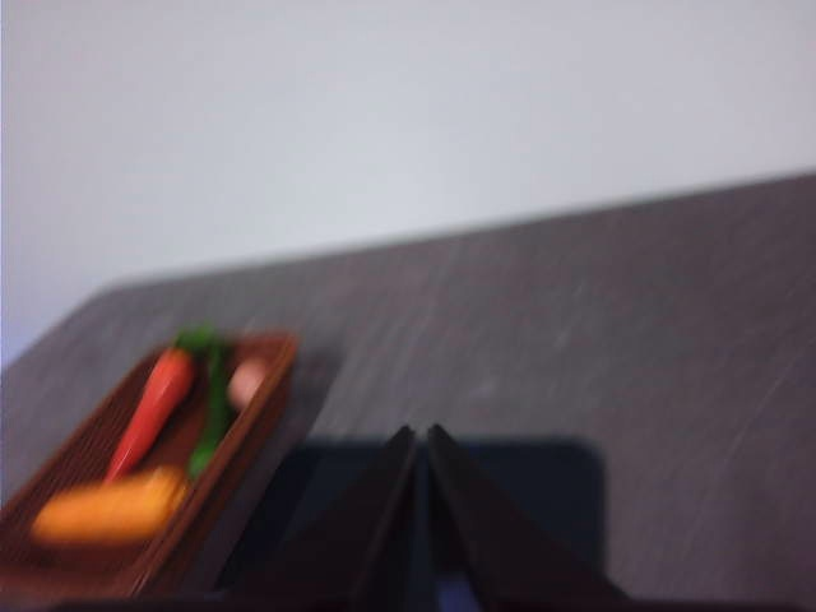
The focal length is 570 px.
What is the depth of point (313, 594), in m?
0.07
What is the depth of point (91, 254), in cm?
101.3
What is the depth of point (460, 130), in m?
0.74
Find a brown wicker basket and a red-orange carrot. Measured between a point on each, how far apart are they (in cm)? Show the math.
Brown wicker basket: pixel (38, 580), depth ~ 39.8 cm
Red-orange carrot: pixel (168, 383), depth ~ 57.6 cm
Difference in the image plane ~ 11.4 cm
Depth difference = 57.6 - 39.8 = 17.8 cm
Distance = sqrt(difference in the image plane**2 + depth difference**2) = sqrt(11.4**2 + 17.8**2) = 21.1 cm
